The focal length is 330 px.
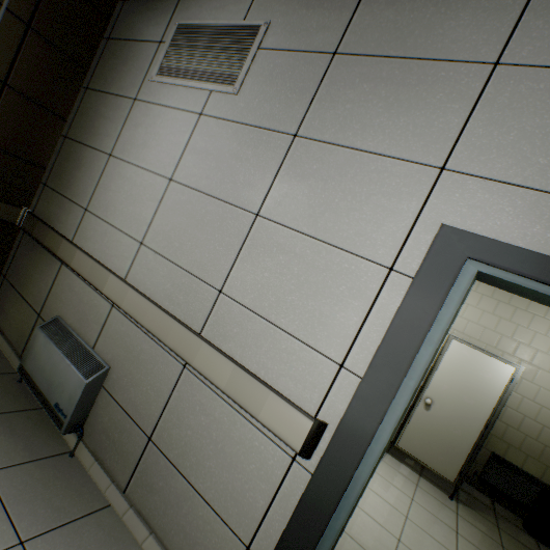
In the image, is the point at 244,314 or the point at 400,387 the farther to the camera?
the point at 244,314

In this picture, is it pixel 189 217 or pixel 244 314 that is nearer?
pixel 244 314

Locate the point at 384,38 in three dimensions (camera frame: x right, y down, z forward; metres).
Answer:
(0.56, -1.20, 1.76)

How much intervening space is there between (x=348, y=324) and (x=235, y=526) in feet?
3.73

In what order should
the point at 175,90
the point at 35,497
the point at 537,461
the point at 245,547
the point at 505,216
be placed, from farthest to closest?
the point at 537,461 > the point at 175,90 > the point at 35,497 > the point at 245,547 > the point at 505,216

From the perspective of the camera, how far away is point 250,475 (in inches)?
62.4

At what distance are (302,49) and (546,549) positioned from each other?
6.22 m

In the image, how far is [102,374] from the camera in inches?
85.8

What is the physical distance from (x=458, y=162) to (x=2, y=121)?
3.49 m

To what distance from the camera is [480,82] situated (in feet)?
4.86

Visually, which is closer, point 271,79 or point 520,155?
point 520,155

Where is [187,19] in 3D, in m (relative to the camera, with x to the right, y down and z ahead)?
(-0.67, -1.94, 2.63)

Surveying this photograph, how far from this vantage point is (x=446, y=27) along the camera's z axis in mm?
1611

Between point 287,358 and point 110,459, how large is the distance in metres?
1.41

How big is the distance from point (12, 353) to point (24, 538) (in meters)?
1.74

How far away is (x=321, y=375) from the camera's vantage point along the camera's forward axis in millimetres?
1528

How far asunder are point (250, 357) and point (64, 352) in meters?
1.48

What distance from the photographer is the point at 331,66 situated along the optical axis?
6.18 feet

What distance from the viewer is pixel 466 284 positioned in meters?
1.33

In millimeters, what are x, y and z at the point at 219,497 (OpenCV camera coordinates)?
(-283, 1138, 1639)

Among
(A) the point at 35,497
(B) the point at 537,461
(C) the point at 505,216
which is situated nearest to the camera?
(C) the point at 505,216

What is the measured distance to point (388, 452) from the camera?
4.77 m

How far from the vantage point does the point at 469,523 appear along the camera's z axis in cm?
380
